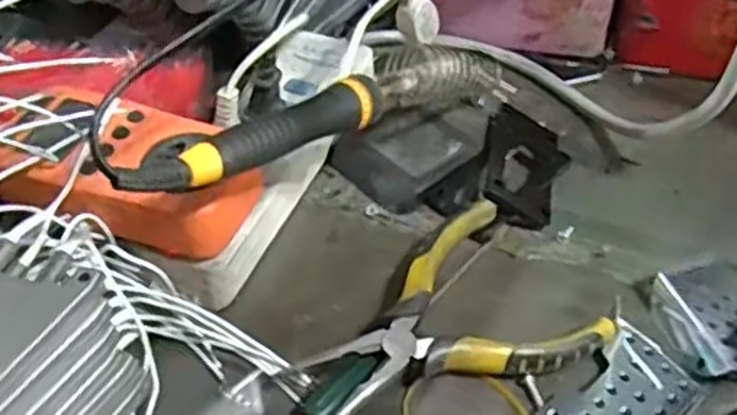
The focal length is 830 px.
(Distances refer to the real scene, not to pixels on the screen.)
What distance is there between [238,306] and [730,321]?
237mm

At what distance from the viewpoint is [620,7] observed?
21.63 inches

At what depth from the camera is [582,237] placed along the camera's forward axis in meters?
0.450

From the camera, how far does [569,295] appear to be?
1.400 feet

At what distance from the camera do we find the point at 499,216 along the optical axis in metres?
0.453

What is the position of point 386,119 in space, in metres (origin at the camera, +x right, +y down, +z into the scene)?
(0.011, -0.052, 0.492)

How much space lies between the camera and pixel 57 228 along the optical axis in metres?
0.363

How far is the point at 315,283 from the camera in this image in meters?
0.429

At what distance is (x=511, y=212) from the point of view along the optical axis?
45.4 cm

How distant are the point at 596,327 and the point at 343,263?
0.131 m

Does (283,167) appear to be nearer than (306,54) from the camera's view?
Yes

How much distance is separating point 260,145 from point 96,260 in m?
0.085

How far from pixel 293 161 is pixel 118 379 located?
0.514ft

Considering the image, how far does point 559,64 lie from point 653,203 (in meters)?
0.132

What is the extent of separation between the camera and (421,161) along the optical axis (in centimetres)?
47.5

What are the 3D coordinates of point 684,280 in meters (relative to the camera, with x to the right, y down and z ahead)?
(0.157, 0.036, 0.419)

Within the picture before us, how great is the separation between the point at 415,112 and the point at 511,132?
58mm

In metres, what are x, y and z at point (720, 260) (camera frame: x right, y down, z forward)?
(0.183, 0.028, 0.441)

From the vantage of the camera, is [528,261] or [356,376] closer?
[356,376]

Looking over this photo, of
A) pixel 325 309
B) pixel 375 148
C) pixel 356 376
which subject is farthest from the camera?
pixel 375 148

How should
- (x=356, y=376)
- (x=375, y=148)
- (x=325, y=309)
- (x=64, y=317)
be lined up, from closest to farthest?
(x=64, y=317) < (x=356, y=376) < (x=325, y=309) < (x=375, y=148)

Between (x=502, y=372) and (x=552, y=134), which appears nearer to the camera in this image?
(x=502, y=372)

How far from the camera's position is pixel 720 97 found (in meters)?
0.414
